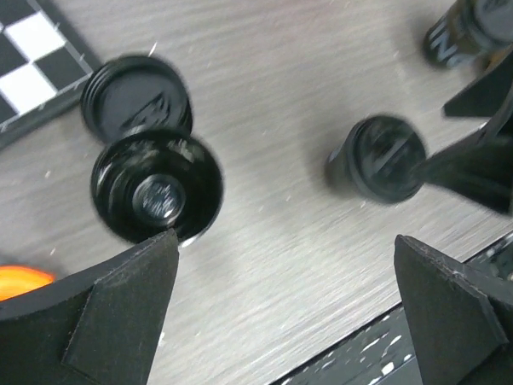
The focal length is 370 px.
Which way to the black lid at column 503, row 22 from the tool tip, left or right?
right
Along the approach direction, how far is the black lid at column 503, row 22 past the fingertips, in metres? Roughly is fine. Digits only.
0.34
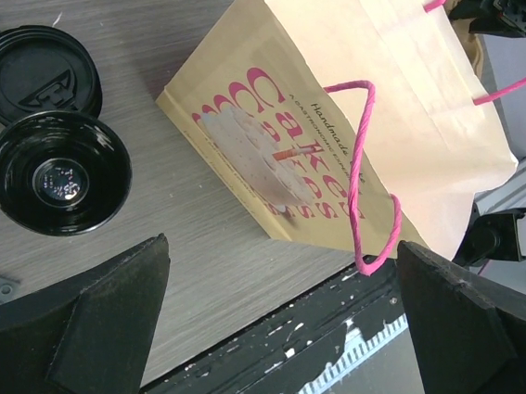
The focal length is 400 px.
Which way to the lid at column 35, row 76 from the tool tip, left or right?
left
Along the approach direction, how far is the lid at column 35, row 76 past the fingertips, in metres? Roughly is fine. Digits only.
0.22
